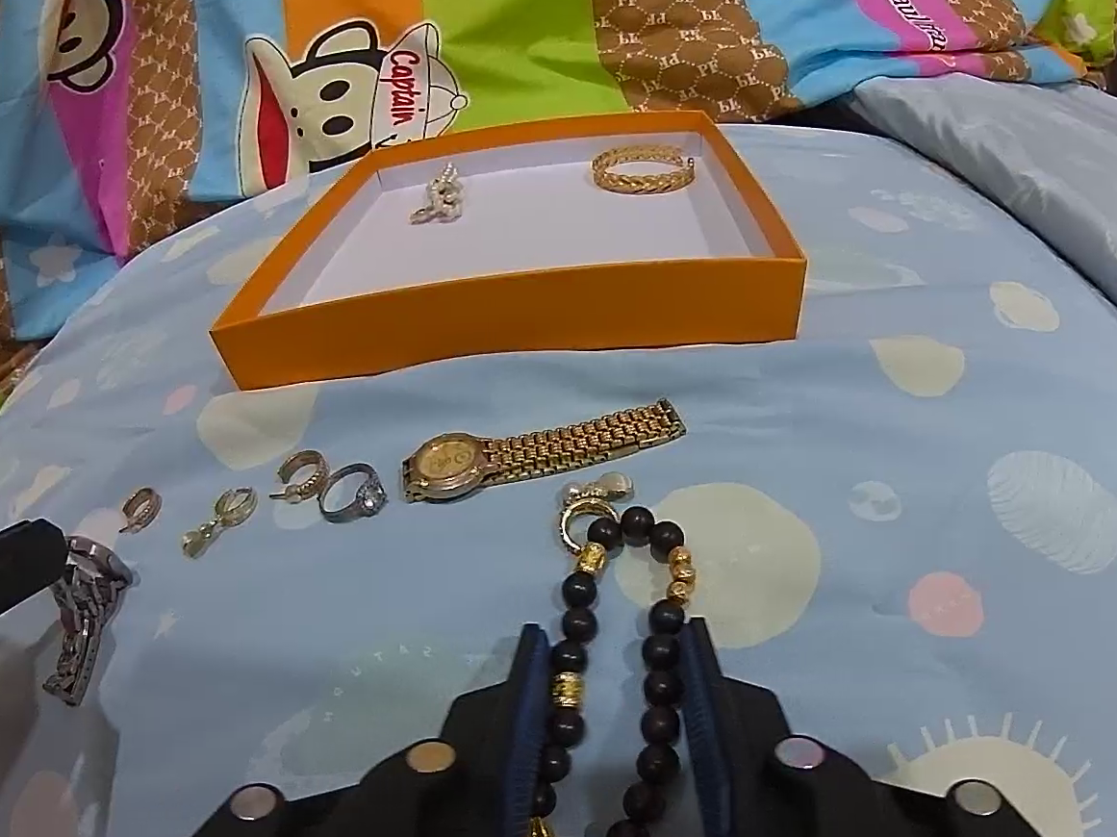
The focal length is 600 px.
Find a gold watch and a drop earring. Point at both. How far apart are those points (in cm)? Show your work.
Gold watch: at (517, 453), depth: about 16.3 cm
Drop earring: at (220, 525), depth: about 15.8 cm
Gap in the image plane: about 9.9 cm
Depth gap = 16.3 - 15.8 = 0.5 cm
Straight-line distance = sqrt(gap in the image plane^2 + depth gap^2) = sqrt(9.9^2 + 0.5^2) = 9.9 cm
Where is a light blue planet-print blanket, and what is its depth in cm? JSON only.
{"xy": [998, 525], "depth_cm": 13.7}
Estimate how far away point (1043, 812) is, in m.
0.090
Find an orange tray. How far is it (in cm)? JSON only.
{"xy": [517, 314], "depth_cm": 17.8}
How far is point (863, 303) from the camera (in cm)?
20.5
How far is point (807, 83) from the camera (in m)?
0.383
